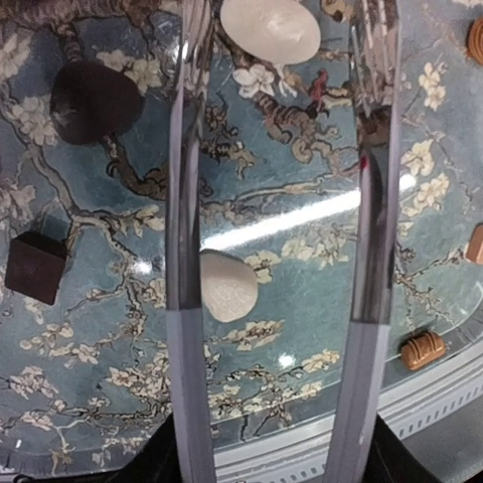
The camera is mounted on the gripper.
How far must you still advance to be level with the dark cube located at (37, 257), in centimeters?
4.4

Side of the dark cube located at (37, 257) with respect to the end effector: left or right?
left

